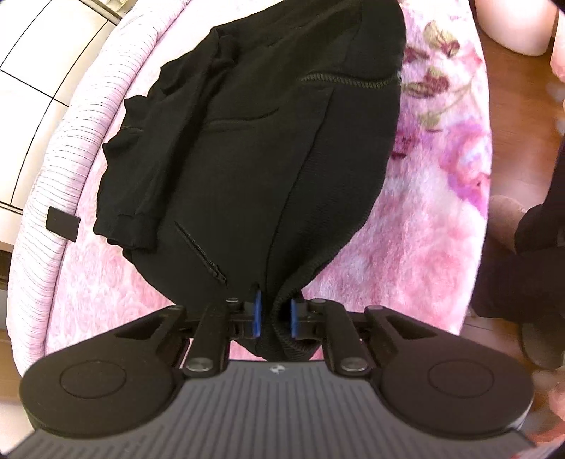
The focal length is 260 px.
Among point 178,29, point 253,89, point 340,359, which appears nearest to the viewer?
point 340,359

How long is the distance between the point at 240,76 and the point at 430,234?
12.62 inches

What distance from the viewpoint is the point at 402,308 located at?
163 millimetres

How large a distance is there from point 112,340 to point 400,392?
0.082 m

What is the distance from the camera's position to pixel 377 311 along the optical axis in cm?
8.9

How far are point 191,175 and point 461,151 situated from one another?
291 mm

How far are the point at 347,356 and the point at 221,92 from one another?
0.372 meters

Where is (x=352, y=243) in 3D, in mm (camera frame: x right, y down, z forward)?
(57, 12, 195)

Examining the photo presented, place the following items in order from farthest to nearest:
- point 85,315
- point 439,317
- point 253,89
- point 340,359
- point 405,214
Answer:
point 85,315 → point 253,89 → point 405,214 → point 439,317 → point 340,359

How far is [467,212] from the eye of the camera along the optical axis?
0.501ft

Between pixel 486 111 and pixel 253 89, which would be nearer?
pixel 486 111

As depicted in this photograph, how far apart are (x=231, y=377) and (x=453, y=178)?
19.4 cm

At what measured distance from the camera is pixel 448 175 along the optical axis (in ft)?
0.545

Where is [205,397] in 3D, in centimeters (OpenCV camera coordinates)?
(-1.7, 4.0, 5.0)

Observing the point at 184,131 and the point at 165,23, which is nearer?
the point at 184,131

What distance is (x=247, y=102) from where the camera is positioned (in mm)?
292

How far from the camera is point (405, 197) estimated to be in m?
0.180

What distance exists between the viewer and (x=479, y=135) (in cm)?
15.7

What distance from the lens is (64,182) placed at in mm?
623

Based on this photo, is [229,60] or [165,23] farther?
[165,23]

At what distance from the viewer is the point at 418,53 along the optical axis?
19.9cm

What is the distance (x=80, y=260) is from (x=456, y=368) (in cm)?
73.0

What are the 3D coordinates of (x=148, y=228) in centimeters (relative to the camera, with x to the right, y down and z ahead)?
(-17.3, 0.2, 32.5)
